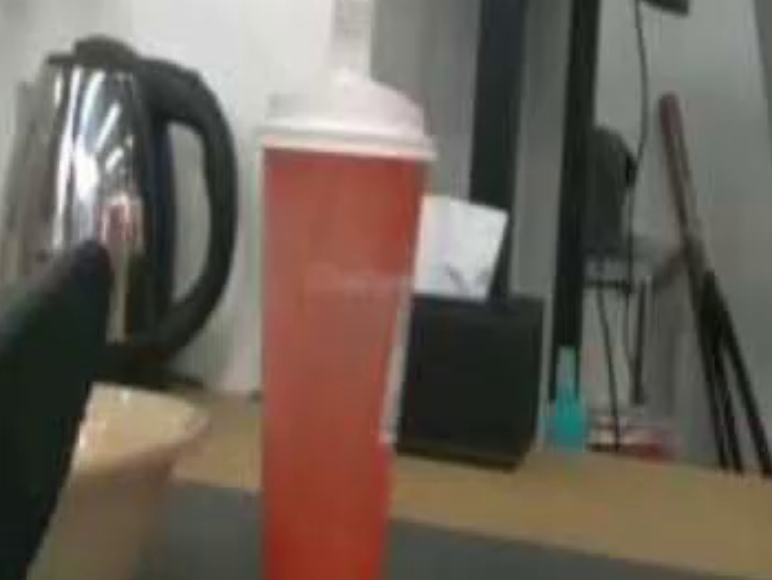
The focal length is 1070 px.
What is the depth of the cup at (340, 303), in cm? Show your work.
True size ≈ 6.6 cm
Opposite edges: (262, 303), (405, 304)
Size in pixels = √((405 − 262)² + (304 − 303)²) = 143 px
Distance = focal length × true size / size in pixels = 1070 × 6.6 / 143 = 49.4 cm
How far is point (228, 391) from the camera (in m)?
1.00
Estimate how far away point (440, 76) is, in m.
1.15
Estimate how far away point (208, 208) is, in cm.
99.4
